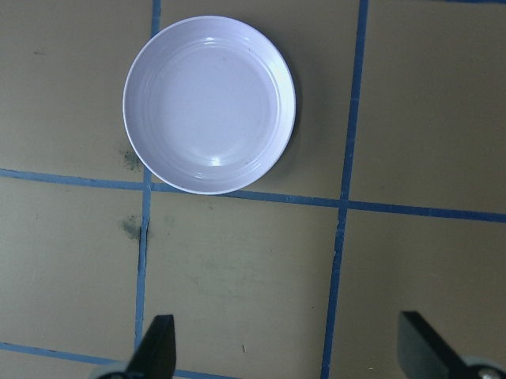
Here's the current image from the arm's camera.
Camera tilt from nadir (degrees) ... 9
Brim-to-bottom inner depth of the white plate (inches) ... 0.9
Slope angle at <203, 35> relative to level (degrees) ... 39
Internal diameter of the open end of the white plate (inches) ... 7.4
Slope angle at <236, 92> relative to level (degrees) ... 0
